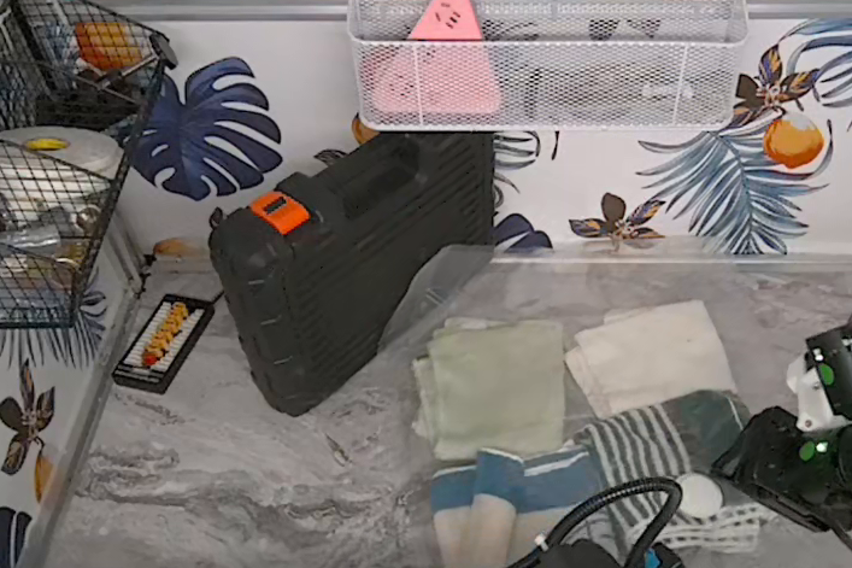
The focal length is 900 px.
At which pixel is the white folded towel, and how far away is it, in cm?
(640, 356), 111.8 cm
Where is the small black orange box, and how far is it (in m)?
(154, 357), 1.111 m
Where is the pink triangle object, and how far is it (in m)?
(445, 66), 0.906 m
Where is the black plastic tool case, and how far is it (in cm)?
(319, 269), 93.1 cm
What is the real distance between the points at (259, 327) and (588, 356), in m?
0.401
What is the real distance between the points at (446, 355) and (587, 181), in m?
0.302
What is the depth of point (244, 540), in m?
0.976
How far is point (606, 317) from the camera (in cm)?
115.0
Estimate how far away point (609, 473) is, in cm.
97.4
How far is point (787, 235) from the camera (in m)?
1.259
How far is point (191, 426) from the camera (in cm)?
107.0
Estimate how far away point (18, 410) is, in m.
1.013
